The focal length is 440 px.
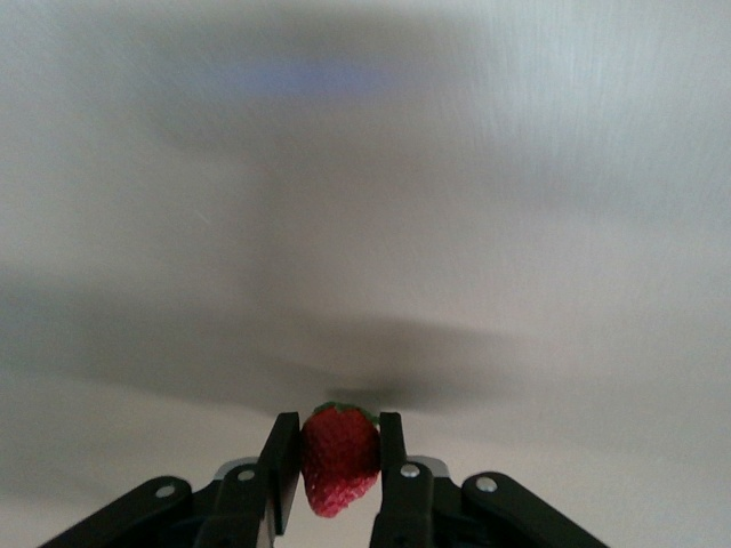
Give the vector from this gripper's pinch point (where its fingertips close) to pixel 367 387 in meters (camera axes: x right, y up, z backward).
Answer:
(0.010, 0.017, -0.004)

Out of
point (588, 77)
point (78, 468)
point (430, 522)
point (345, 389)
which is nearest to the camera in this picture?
point (430, 522)

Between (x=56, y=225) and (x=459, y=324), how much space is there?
14.2 centimetres

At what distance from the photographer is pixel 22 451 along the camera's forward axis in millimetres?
199

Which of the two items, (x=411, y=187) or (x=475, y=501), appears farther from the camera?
(x=411, y=187)

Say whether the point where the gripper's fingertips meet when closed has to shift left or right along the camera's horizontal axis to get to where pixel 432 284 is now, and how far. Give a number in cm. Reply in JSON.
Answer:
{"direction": "right", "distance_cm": 3.2}

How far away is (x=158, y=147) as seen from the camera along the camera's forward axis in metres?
0.135

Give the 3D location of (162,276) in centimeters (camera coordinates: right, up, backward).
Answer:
(-7.2, 0.0, -15.4)

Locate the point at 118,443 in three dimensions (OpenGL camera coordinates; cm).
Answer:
(-11.0, -7.4, -19.2)

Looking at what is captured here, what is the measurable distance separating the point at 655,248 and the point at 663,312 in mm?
24

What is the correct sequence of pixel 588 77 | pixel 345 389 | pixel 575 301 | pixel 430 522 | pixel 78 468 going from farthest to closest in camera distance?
pixel 78 468 > pixel 345 389 > pixel 575 301 > pixel 588 77 > pixel 430 522

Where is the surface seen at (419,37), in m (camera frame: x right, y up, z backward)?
(0.014, 0.063, -0.116)

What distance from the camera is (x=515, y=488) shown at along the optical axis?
107 mm

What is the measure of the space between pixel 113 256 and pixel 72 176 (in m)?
0.029

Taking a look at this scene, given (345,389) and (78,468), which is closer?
(345,389)

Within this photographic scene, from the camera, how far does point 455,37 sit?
116 millimetres

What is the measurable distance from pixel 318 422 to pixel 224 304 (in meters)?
0.053

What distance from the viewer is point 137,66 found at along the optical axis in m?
0.125

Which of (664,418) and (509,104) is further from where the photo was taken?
(664,418)

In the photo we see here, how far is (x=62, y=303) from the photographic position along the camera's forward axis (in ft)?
0.532

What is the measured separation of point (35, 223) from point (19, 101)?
0.040 m

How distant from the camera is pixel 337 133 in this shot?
5.07 inches

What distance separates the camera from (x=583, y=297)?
145 mm

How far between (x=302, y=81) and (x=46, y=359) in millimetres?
149

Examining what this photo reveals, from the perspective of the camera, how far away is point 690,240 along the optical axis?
5.27 inches

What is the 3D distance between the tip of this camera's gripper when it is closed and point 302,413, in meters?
0.020

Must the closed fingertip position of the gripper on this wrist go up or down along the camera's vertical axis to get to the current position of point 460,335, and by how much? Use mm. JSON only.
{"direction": "up", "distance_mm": 39}
